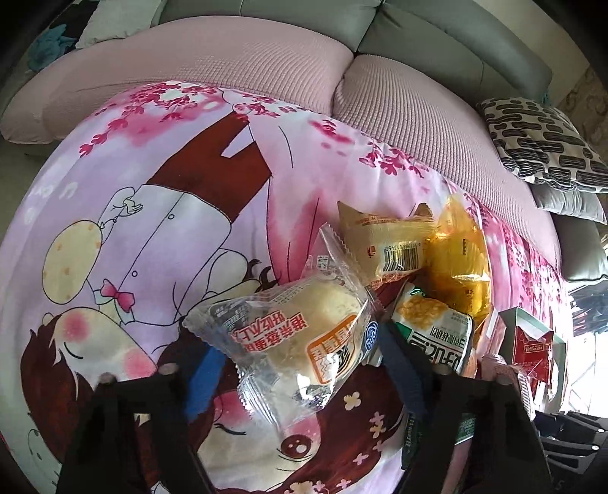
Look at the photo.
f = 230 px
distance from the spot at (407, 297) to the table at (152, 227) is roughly 181 millimetres
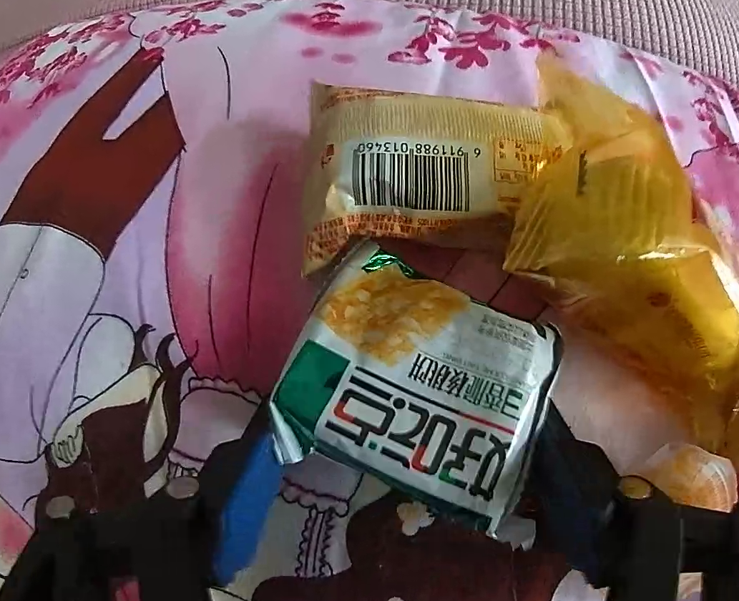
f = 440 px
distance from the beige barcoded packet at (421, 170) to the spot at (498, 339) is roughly 49 millimetres
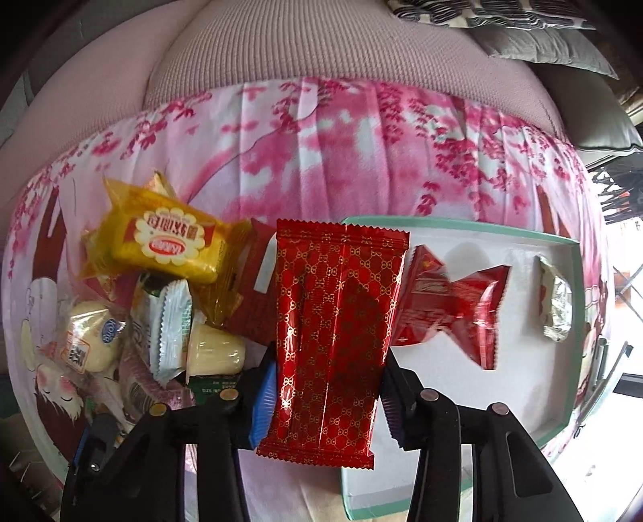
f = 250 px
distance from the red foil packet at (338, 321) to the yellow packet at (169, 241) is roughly 99 millimetres
